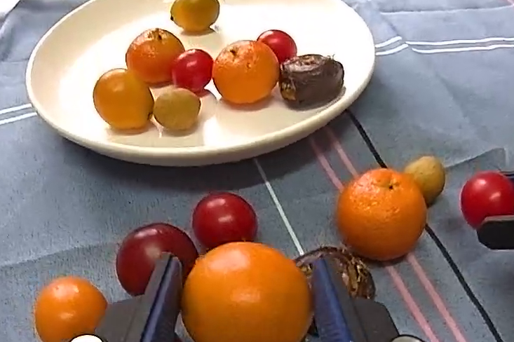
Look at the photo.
**Question:** If a spotlight crossed the photo starting at the right edge, would it light the white oval plate seen at <89, 41> before or after lighting the centre?
**Answer:** after

**Question:** If the wrist camera were aimed at the red tomato seen at <490, 193>, which way should it pan to aim at the dark fruit seen at <311, 79>, left or right?
**Answer:** left

**Question:** A curtain drawn sideways across the camera's view hides the dark fruit seen at <311, 79> sooner than the red tomato seen at <490, 193>. Was it drawn from the left or right?
**Answer:** left

**Question:** Is it false that the red tomato seen at <490, 193> is closer to the camera than the dark fruit seen at <311, 79>?
**Answer:** no

